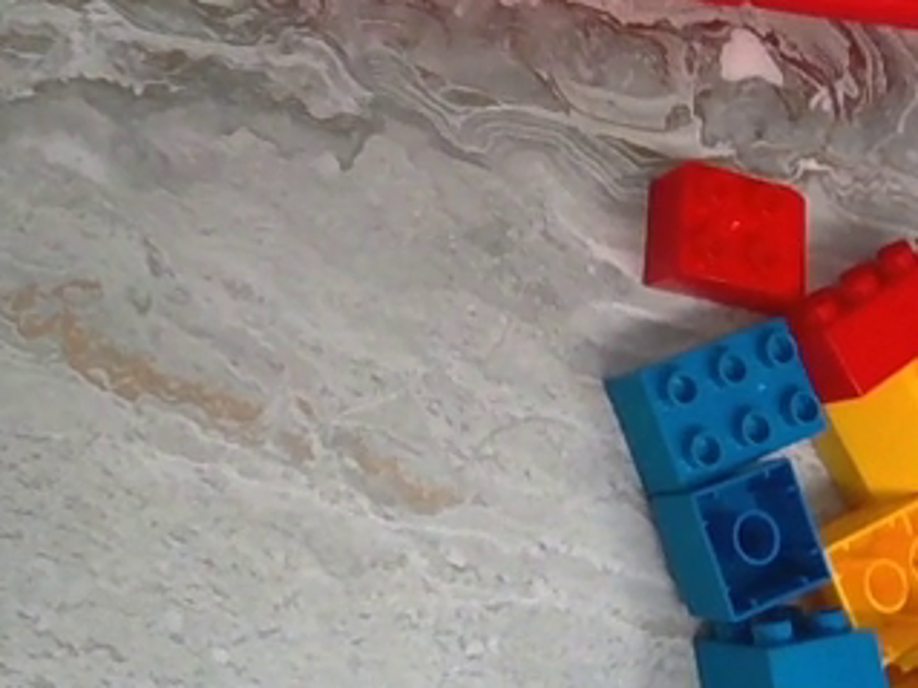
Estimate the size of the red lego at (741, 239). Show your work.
Physical span ≈ 4.3 cm
Opposite edges: (650, 219), (804, 253)
Span in the image = √((804 − 650)² + (253 − 219)²) = 158 px
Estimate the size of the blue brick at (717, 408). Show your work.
Physical span ≈ 5.1 cm
Opposite edges: (629, 442), (807, 375)
Span in the image = √((807 − 629)² + (442 − 375)²) = 190 px
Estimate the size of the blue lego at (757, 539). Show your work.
Physical span ≈ 3.7 cm
Opposite edges: (668, 567), (811, 523)
Span in the image = √((811 − 668)² + (567 − 523)²) = 150 px
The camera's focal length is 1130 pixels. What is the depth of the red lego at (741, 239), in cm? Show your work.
Depth = focal length × physical span / span in the image = 1130 × 4.3 / 158 = 30.8 cm
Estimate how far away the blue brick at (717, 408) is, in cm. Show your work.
Depth = focal length × physical span / span in the image = 1130 × 5.1 / 190 = 30.3 cm
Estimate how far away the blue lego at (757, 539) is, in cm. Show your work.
Depth = focal length × physical span / span in the image = 1130 × 3.7 / 150 = 27.9 cm
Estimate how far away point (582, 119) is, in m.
0.320
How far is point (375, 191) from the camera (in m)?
0.296
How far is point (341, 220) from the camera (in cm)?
29.1
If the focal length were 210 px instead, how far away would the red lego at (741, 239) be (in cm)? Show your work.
Depth = focal length × physical span / span in the image = 210 × 4.3 / 158 = 5.7 cm
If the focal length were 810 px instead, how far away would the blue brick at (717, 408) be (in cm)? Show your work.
Depth = focal length × physical span / span in the image = 810 × 5.1 / 190 = 21.7 cm
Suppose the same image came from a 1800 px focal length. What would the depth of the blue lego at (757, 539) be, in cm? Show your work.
Depth = focal length × physical span / span in the image = 1800 × 3.7 / 150 = 44.4 cm
